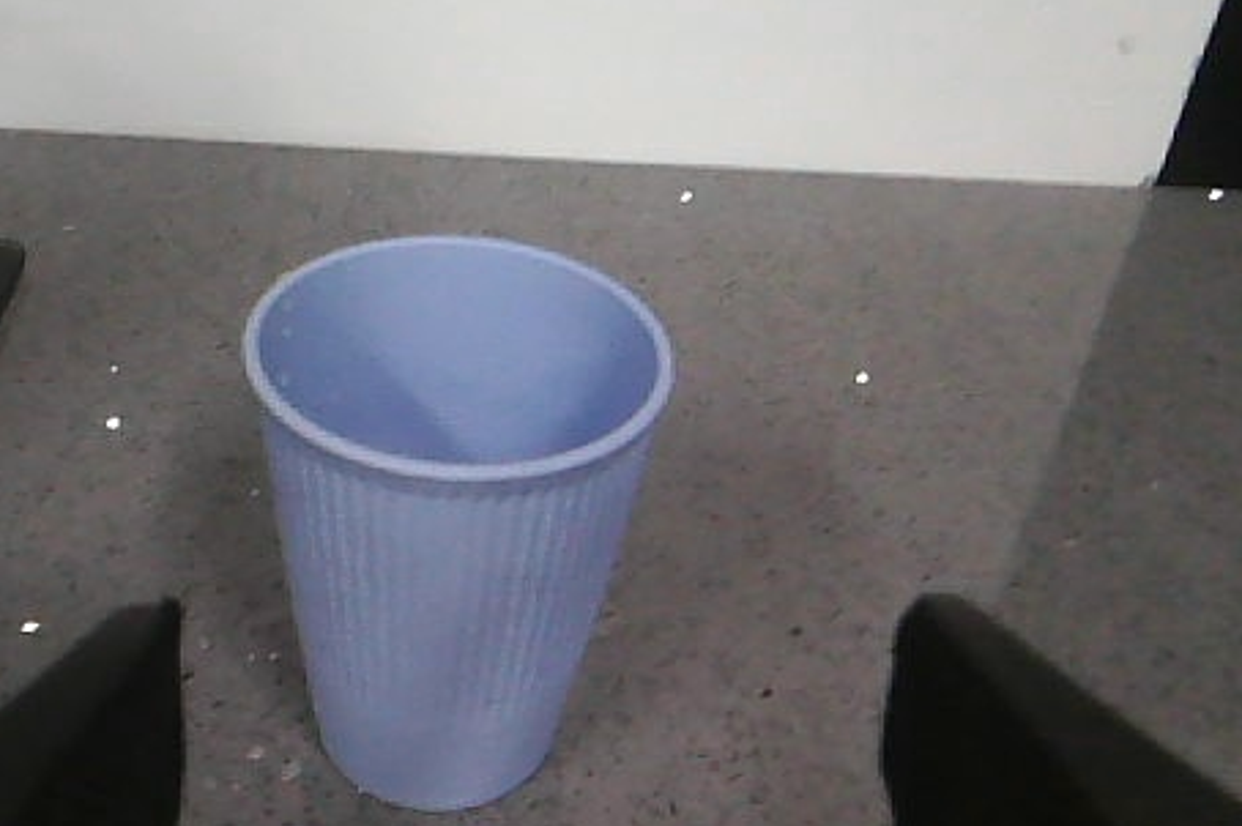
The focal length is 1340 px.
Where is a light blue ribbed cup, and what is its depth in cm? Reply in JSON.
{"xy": [463, 389], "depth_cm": 30.0}
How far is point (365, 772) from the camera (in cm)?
28.8
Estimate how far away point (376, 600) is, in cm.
24.7
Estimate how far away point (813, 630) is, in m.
0.351
